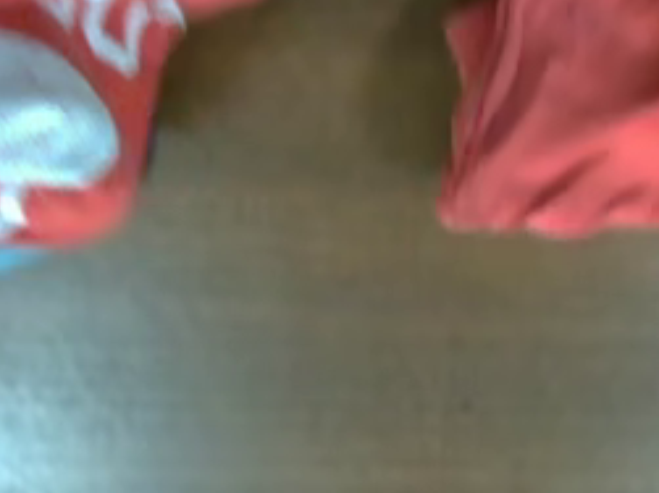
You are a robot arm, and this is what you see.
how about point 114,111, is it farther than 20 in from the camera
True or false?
False.

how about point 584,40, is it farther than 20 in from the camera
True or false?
False.

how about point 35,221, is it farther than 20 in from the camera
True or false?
False.

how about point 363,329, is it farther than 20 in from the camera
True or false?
False.

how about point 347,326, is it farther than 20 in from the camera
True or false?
False.

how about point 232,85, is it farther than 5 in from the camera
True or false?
True.

